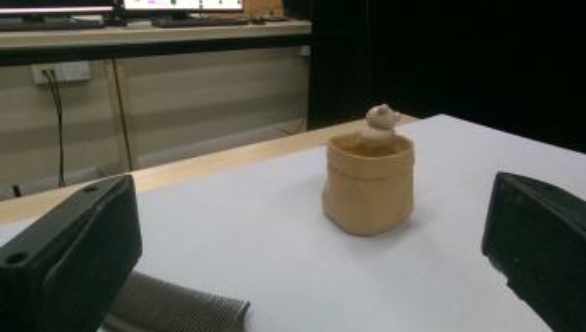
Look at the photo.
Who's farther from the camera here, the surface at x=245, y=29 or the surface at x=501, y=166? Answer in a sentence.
Measured from the camera, the farther of the surface at x=245, y=29 and the surface at x=501, y=166 is the surface at x=245, y=29.

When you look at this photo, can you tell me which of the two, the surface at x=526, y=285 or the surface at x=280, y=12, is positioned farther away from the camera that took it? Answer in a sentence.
Of the surface at x=526, y=285 and the surface at x=280, y=12, the more remote from the camera is the surface at x=280, y=12.

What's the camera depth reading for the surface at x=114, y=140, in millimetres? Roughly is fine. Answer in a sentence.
The estimated depth of the surface at x=114, y=140 from the camera is 1358 mm.

